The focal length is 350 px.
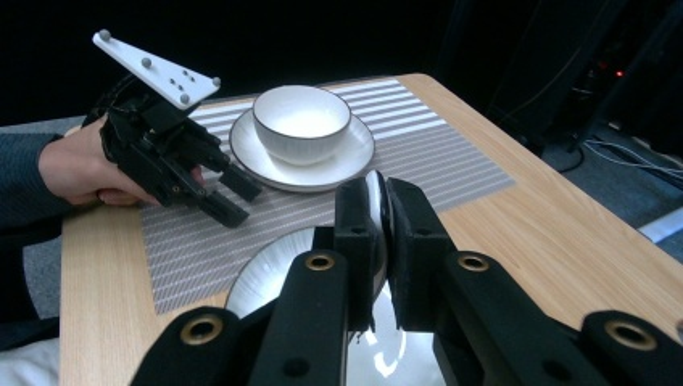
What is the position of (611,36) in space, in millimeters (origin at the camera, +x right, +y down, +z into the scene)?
(1150, -666, 1478)

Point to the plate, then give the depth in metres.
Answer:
(266, 279), 0.301 metres

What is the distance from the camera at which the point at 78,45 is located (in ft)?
3.574

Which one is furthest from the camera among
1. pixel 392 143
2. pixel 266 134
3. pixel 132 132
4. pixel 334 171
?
pixel 392 143

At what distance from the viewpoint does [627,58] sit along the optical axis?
1.468 meters

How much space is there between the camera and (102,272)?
31.3cm

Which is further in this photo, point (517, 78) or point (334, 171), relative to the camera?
point (517, 78)

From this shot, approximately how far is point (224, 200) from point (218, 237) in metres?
0.060

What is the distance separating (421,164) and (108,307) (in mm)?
381

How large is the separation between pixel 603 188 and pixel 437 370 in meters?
1.670

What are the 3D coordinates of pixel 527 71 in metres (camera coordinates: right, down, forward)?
(0.750, -0.487, 1.399)

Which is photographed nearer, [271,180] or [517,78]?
[271,180]

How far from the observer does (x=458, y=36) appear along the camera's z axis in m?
1.391

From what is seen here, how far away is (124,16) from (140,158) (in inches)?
43.43

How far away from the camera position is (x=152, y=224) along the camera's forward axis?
35.6 cm

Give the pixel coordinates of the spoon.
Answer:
(374, 211)

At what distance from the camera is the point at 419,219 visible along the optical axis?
0.083 meters

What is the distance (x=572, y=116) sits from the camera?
1574 millimetres

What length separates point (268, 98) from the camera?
1.394 ft
